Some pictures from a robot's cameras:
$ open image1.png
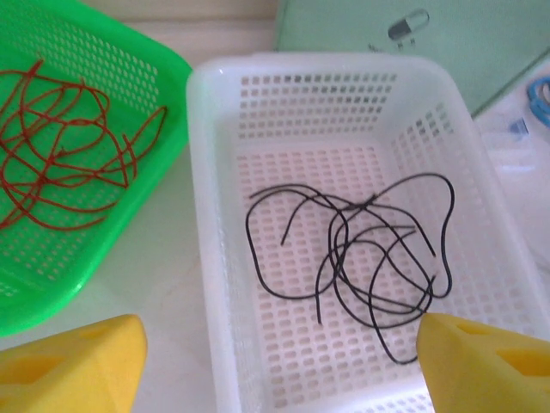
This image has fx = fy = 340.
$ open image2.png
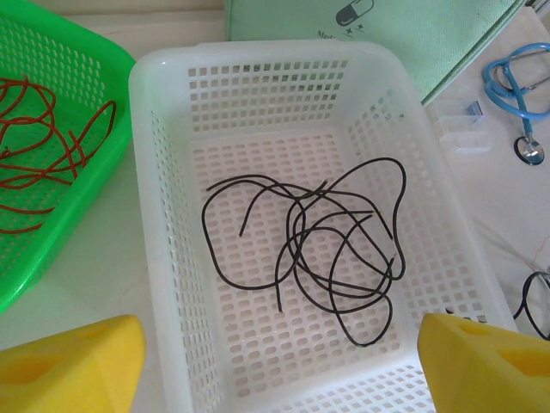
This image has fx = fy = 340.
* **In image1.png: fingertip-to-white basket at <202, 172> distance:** 18cm.
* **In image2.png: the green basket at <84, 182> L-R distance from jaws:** 14cm left.
